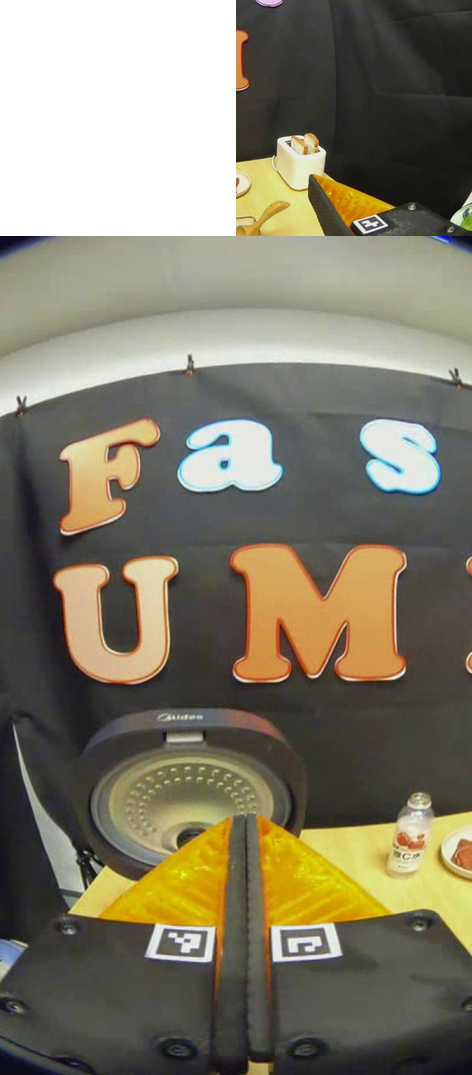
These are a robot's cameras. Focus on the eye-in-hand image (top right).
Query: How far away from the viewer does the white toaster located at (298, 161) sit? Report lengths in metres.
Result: 0.555 metres
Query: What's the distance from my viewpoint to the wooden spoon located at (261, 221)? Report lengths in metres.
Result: 0.302 metres
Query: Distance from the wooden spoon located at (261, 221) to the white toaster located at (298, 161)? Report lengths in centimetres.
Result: 26.8 centimetres
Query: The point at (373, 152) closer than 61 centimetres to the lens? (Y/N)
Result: N
